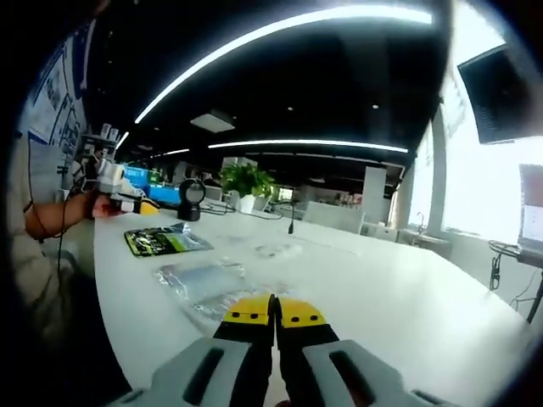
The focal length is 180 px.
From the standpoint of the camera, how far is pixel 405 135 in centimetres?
286.1

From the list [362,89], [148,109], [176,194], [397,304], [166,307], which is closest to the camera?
[166,307]

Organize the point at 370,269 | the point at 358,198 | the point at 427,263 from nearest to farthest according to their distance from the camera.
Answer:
the point at 370,269 → the point at 427,263 → the point at 358,198

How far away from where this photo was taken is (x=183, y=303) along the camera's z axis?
0.461 ft

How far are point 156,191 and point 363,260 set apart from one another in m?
0.89

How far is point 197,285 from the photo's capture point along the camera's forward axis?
18.4cm

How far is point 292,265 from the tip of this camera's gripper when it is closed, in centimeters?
20.6

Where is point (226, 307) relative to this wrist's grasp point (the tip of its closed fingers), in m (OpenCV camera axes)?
(-0.068, 0.045, 0.031)

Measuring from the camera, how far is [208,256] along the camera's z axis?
28.3cm

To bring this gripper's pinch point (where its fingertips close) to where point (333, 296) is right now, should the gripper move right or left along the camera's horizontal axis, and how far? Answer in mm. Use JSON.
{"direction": "right", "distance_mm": 61}

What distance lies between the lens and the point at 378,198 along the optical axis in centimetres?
480.7

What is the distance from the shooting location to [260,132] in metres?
4.28

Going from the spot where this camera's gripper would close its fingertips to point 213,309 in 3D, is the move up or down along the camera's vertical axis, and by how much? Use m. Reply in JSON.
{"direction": "down", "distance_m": 0.044}

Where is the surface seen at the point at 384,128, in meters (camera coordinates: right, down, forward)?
(2.059, -1.621, 2.921)

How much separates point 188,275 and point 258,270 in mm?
114

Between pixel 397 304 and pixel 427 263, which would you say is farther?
pixel 427 263

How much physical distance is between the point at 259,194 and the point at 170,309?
982mm

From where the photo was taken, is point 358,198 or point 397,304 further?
point 358,198

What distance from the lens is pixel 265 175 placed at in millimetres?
1103

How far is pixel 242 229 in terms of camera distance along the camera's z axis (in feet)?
1.91

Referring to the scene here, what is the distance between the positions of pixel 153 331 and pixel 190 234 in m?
0.28

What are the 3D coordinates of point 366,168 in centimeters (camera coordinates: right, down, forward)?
(255.0, -124.1, 494.9)

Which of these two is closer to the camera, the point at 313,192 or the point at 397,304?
the point at 397,304

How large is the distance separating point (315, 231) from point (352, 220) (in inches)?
19.89

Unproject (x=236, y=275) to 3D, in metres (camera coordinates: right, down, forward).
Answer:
(-0.066, 0.095, 0.241)

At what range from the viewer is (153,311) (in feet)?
0.36

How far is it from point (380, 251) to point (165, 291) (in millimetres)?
649
